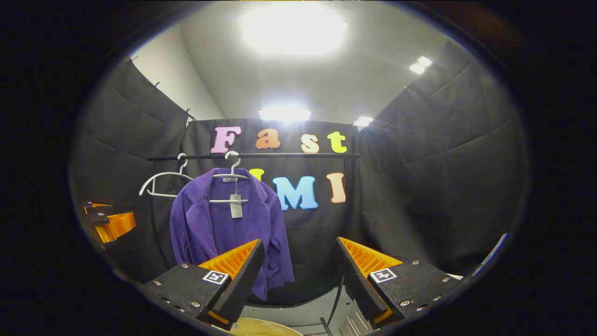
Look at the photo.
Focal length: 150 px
The Euclidean distance from the surface at (277, 261) to the surface at (337, 62) measures 2.59 m.
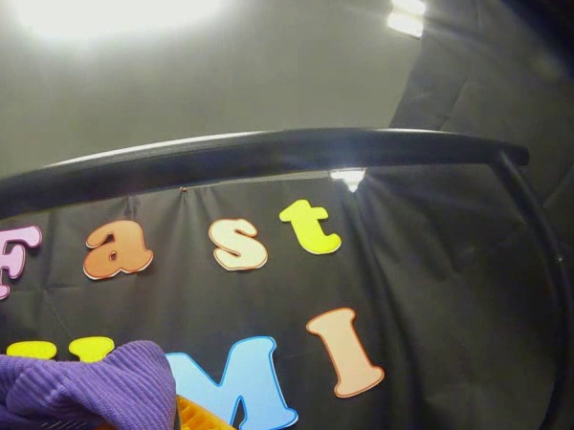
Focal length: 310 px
The Euclidean distance from the surface at (118, 84) to the surface at (11, 77) measures 0.75 m.
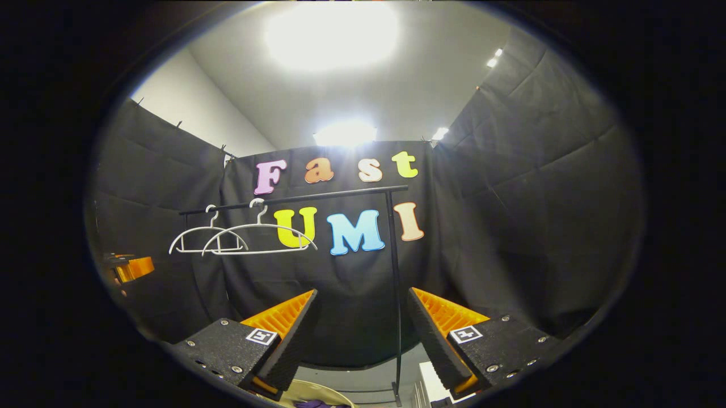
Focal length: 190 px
The Euclidean distance from the surface at (375, 113) to the surface at (316, 169) measures 1.85 m.
